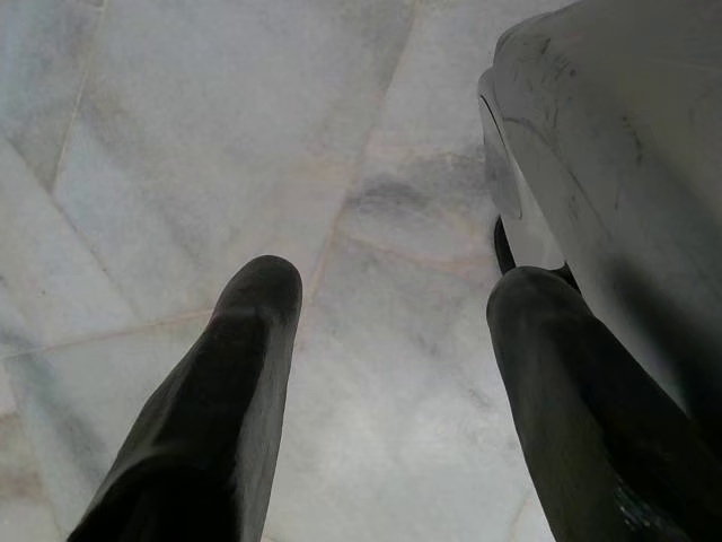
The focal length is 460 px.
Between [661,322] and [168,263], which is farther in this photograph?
[168,263]

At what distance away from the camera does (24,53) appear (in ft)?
1.766

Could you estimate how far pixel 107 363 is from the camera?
580 millimetres

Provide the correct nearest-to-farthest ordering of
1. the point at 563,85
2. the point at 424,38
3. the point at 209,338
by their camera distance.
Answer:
the point at 209,338, the point at 563,85, the point at 424,38

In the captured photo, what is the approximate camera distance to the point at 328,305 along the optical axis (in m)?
0.539

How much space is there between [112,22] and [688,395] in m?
0.639

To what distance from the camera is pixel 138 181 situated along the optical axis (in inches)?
21.52

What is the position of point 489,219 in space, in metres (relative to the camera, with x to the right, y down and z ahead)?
(0.136, -0.054, 0.504)

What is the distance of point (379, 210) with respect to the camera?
1.698 feet

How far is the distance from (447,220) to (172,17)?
38.4 cm

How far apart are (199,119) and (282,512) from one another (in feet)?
1.610

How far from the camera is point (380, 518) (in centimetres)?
56.7

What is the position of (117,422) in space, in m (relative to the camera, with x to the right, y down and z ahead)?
(-0.318, 0.199, 0.590)

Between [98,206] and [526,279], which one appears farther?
[98,206]

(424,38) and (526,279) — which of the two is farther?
(424,38)

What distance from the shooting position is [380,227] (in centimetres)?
52.0

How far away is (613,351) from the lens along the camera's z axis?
2.68 inches

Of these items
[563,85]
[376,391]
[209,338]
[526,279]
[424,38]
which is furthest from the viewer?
[376,391]

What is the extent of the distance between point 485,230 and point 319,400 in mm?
278

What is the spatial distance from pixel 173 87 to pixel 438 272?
0.370 meters

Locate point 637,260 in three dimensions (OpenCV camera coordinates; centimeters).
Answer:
(5.4, -0.2, 9.1)

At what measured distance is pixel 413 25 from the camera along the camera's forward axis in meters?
0.484

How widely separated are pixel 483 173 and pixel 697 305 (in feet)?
1.444
